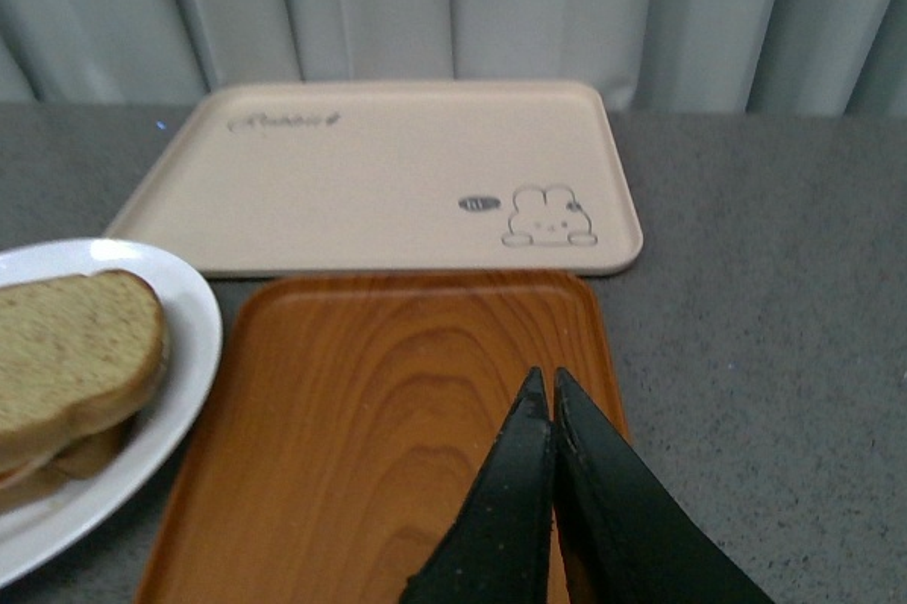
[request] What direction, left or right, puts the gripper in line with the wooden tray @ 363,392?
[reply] Left!
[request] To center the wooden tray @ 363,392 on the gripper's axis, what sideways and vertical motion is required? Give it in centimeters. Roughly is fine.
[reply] Move 7 centimeters left and 17 centimeters down.
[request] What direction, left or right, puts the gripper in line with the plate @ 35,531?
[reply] Left!
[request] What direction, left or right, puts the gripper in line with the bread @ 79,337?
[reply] Left!
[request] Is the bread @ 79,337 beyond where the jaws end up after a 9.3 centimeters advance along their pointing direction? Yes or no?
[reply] yes
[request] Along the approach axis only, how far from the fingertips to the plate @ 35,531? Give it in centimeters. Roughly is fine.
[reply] Around 8 centimeters forward.
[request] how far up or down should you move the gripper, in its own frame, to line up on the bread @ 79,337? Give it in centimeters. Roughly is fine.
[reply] It's 11 centimeters down.
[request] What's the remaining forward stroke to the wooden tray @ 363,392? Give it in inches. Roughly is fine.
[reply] Looks like 7 inches.
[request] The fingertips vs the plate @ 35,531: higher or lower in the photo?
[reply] The fingertips are higher in the photo.
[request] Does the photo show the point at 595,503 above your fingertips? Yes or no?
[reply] No.
